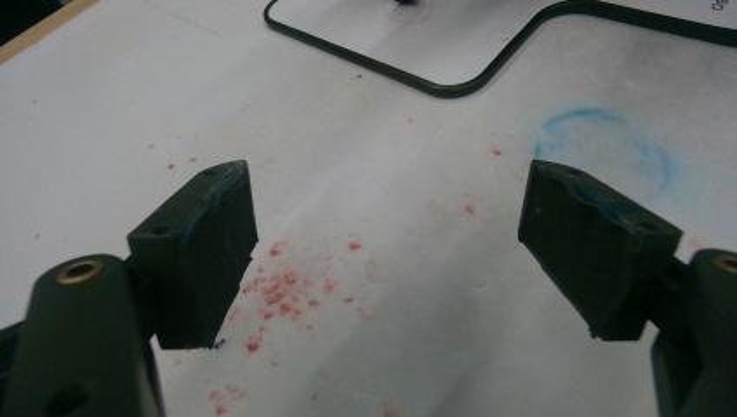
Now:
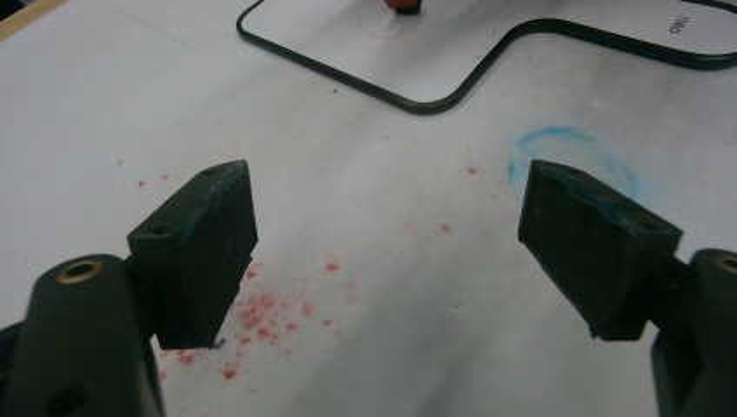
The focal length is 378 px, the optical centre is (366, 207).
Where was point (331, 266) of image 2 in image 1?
[353, 245]
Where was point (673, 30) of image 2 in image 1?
[715, 7]
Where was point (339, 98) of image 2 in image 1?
[364, 83]
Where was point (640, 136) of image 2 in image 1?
[677, 117]
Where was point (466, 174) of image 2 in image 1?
[491, 156]
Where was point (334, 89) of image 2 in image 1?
[359, 74]
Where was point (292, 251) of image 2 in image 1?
[315, 230]
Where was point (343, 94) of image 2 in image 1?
[367, 79]
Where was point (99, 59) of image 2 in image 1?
[133, 50]
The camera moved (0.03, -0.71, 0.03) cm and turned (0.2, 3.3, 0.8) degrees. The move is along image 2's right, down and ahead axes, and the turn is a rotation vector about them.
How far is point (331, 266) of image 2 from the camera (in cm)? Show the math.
Same point in image 1: (353, 245)
Lens distortion: small
Corrected for the turn = (353, 245) rotated by (-0.2, -3.3, -0.8) degrees = (332, 247)
Parallax in y = 247 − 266 = -19 px
Pixels from centre = 247 − 207 = 40 px
Depth = (focal length × move down − pixels from centre × move ahead) ÷ parallax = (378 × (-0.71) − 40 × 0.03) ÷ (-19) = (-268.38 − 1.2) ÷ (-19) = -269.58 ÷ (-19) = 14.2 cm
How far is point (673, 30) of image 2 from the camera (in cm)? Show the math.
Same point in image 1: (715, 7)
Lens distortion: small
Corrected for the turn = (715, 7) rotated by (-0.2, -3.3, -0.8) degrees = (673, 14)
Parallax in y = 14 − 30 = -16 px
Pixels from centre = 14 − 207 = -193 px
Depth = (focal length × move down − pixels from centre × move ahead) ÷ parallax = (378 × (-0.71) − (-193) × 0.03) ÷ (-16) = (-268.38 − (-5.79)) ÷ (-16) = -262.59 ÷ (-16) = 16.4 cm
